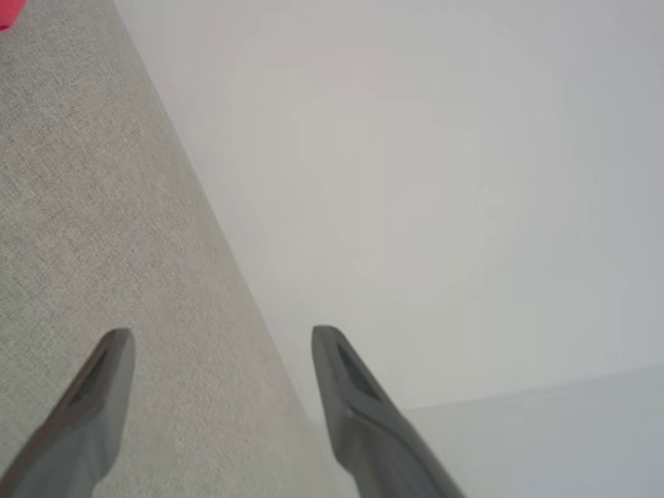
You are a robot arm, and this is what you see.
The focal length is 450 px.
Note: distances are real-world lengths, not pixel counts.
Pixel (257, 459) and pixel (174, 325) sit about 132 millimeters from each other.
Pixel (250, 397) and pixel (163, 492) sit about 135 millimeters from each other.
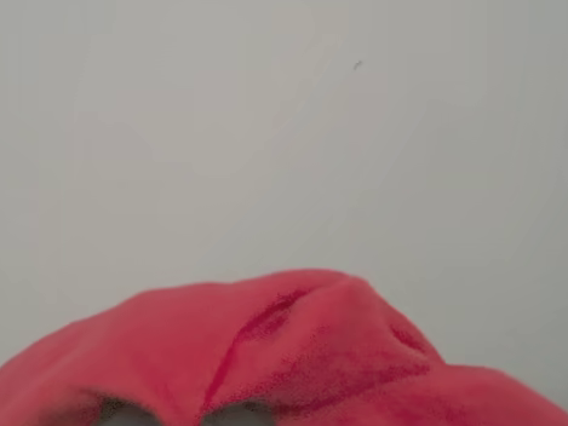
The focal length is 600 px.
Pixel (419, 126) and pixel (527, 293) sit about 199 millimeters from each other.
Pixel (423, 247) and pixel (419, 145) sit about 99 millimeters from each other.
